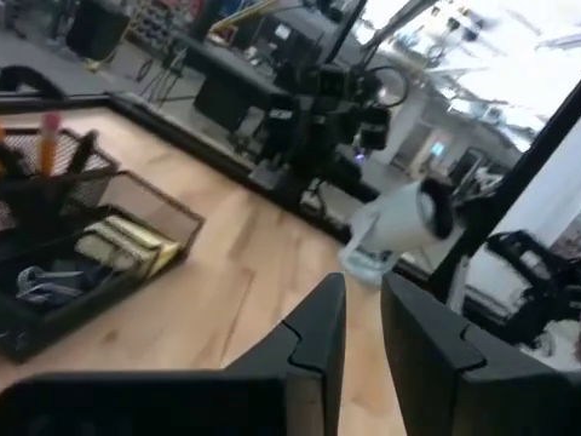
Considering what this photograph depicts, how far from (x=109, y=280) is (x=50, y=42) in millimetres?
3728

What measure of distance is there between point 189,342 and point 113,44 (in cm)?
376.4

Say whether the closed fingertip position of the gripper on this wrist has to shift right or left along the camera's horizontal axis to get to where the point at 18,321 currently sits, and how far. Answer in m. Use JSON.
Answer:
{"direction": "left", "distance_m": 0.170}

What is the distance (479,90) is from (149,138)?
3.766 meters

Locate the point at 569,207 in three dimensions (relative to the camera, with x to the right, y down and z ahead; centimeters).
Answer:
(263.2, -9.8, 343.6)

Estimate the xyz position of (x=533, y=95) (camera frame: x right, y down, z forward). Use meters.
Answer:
(2.276, -1.155, 3.458)

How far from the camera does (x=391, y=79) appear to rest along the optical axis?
551mm

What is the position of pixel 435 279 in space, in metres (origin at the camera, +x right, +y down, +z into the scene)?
(0.292, 0.123, 0.763)

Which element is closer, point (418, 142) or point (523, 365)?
point (523, 365)

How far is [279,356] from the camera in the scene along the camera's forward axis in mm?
62

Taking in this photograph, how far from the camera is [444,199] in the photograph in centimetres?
62.2

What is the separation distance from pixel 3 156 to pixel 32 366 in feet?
0.389

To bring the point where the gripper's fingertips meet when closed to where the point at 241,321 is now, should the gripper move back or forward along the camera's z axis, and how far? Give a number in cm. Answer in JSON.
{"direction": "forward", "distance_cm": 20.7}

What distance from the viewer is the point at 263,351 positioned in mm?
64

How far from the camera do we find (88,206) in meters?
0.325

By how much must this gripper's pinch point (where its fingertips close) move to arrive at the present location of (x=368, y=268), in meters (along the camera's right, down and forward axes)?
(0.102, 0.058, 0.495)

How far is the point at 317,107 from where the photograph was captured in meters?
0.579

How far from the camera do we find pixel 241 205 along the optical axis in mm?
545

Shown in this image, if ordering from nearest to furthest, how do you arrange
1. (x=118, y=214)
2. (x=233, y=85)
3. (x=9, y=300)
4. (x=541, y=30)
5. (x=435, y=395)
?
(x=435, y=395) → (x=9, y=300) → (x=118, y=214) → (x=233, y=85) → (x=541, y=30)

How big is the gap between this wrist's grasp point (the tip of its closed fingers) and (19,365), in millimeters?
197

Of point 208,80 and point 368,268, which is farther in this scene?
point 208,80

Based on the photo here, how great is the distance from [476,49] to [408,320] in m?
4.273

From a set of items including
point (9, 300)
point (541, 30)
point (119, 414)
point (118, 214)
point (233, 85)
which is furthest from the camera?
point (541, 30)

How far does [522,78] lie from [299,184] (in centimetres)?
373.9

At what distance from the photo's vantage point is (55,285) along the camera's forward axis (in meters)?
0.261

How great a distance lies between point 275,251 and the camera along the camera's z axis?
1.462ft

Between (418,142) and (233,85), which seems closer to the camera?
(233,85)
